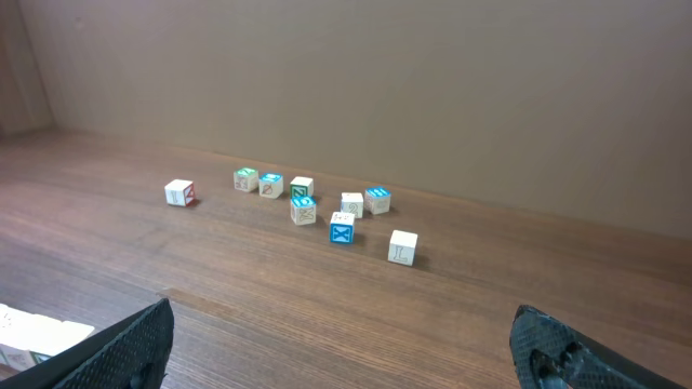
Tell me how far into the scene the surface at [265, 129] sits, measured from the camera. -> About 691mm
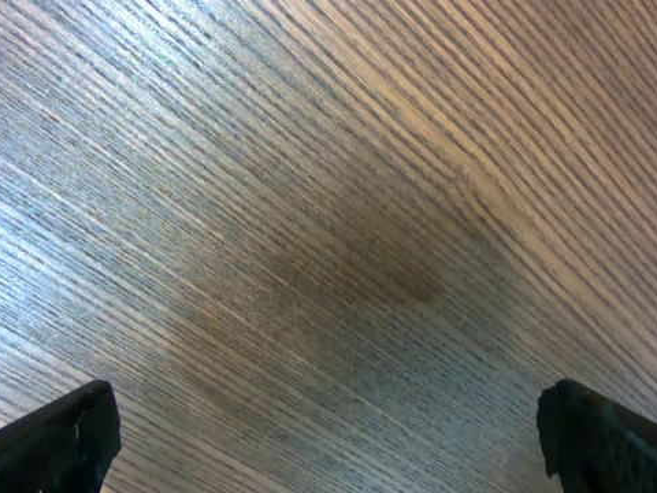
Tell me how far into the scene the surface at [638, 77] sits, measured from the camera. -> About 115mm
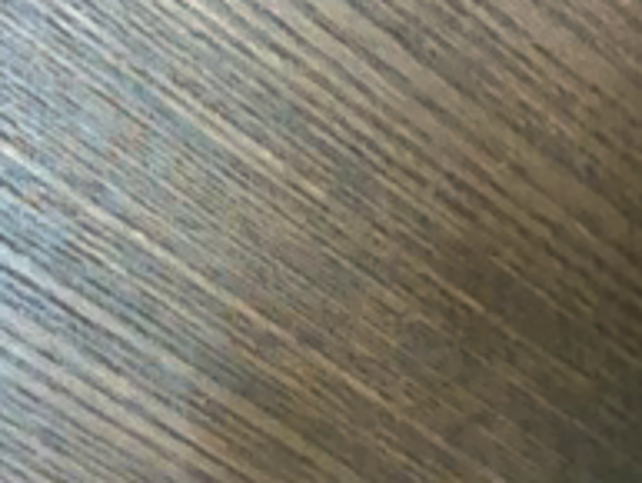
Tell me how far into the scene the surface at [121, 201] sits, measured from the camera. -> About 118mm
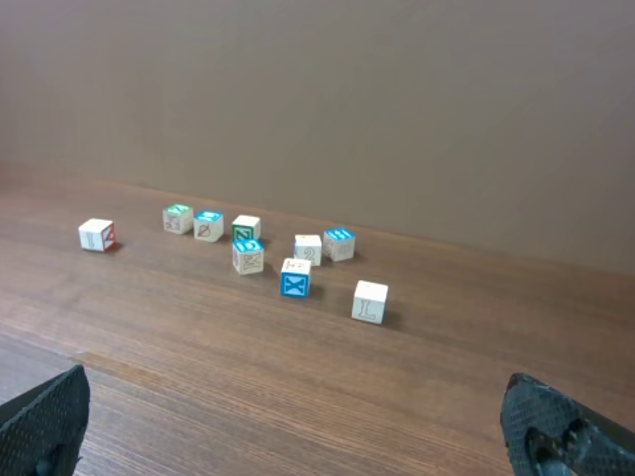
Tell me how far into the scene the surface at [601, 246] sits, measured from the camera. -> About 564mm
